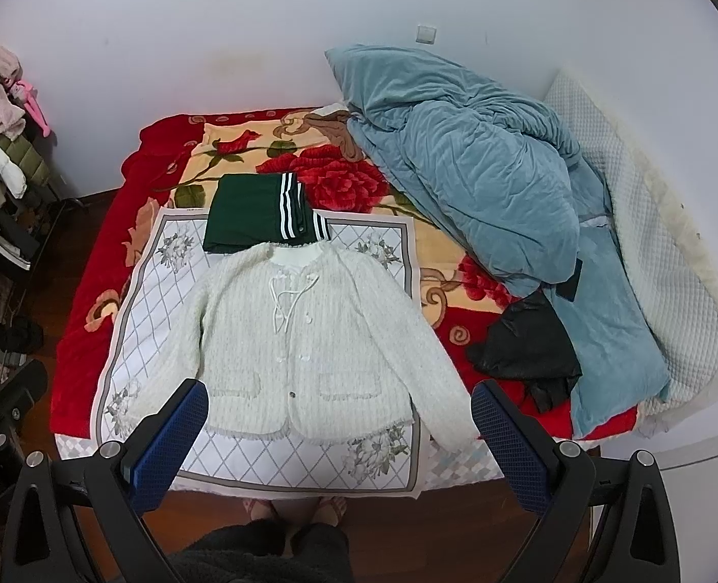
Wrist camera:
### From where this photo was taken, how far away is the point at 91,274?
Roughly 77.3 cm.

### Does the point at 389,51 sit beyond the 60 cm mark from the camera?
Yep

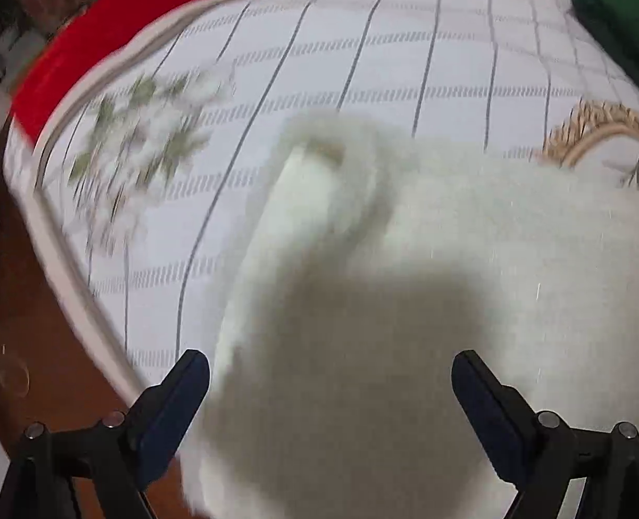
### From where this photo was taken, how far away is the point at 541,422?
Roughly 6.2 cm.

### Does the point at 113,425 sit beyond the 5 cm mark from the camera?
Yep

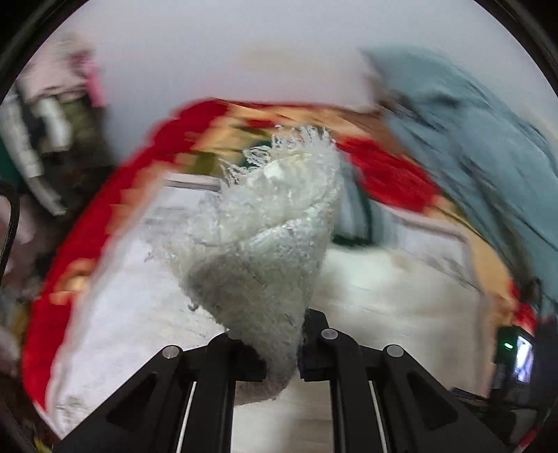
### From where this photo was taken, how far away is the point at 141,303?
Roughly 37.9 cm.

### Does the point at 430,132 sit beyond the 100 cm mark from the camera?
Nope

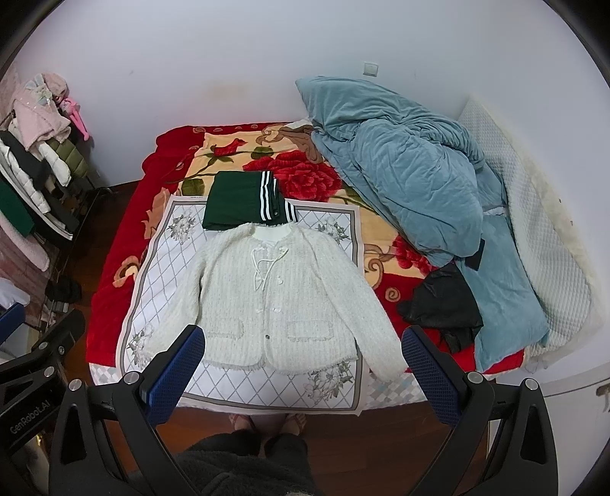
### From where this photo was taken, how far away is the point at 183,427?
Roughly 85.5 cm.

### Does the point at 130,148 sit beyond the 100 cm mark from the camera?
Yep

